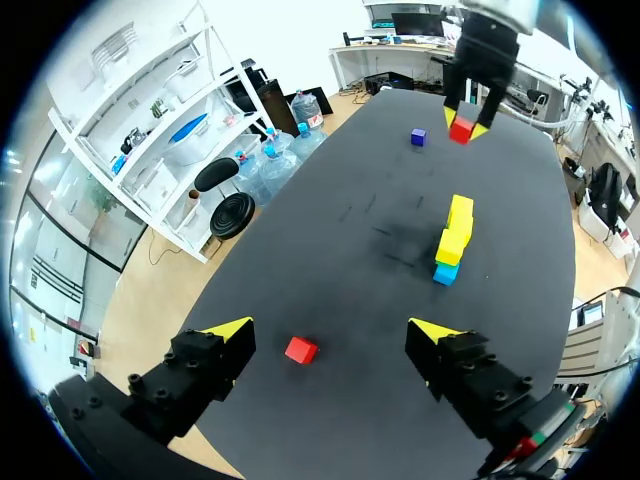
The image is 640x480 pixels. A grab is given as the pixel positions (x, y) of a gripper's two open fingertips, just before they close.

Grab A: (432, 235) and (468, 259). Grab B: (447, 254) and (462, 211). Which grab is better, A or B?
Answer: A

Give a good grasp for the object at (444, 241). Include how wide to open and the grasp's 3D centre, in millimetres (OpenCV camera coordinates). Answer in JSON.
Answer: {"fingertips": [[438, 230], [472, 243]], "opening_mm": 53, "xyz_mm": [171, -10, 248]}

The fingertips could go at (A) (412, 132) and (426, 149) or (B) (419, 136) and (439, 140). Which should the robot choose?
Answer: A

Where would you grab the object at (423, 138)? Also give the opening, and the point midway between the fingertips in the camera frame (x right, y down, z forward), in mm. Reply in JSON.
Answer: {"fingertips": [[409, 137], [429, 142]], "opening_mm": 51, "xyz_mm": [218, -253, 433]}

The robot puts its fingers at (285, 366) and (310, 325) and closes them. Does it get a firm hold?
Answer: Yes

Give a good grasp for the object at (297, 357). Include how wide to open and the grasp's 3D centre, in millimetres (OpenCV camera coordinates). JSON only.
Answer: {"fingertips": [[299, 364], [313, 338]], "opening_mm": 46, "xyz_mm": [-34, 156, 277]}

